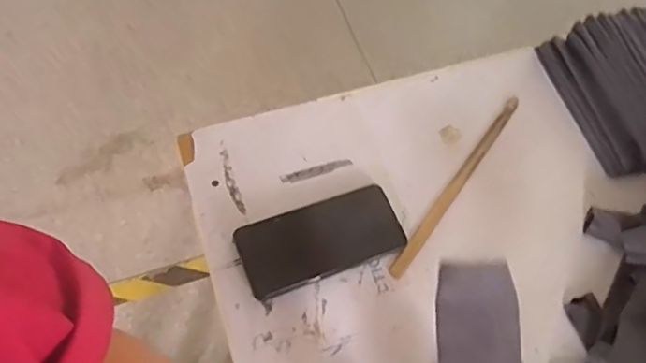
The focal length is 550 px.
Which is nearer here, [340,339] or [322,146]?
[340,339]

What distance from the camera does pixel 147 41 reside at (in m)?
1.779

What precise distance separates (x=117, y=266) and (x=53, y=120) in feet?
1.786

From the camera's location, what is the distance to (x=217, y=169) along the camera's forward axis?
601mm

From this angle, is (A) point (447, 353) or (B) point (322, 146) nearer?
(A) point (447, 353)

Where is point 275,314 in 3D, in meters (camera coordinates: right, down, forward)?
(-0.046, 0.130, 0.536)

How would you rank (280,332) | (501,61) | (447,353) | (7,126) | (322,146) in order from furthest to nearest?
(7,126)
(501,61)
(322,146)
(280,332)
(447,353)

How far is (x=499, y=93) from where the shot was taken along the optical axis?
0.664 m

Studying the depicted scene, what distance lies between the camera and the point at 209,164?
1.978ft

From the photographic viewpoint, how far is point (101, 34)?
1.846 m

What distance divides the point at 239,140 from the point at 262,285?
17.1cm

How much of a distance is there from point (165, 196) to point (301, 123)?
0.889 m

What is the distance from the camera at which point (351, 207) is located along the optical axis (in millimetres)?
585

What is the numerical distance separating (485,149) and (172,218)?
0.960 m

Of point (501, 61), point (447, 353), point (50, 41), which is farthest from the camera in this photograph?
point (50, 41)

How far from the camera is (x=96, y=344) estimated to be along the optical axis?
34.6cm

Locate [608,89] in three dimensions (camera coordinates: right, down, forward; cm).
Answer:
(33.2, -10.7, 64.1)

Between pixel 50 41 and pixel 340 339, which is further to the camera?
pixel 50 41

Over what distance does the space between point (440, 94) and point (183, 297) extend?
883 millimetres

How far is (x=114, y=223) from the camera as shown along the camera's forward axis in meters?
1.371

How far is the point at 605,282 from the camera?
57.0 centimetres

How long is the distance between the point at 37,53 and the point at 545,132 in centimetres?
167.4

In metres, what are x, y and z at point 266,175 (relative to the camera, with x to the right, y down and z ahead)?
(-0.062, -0.007, 0.605)
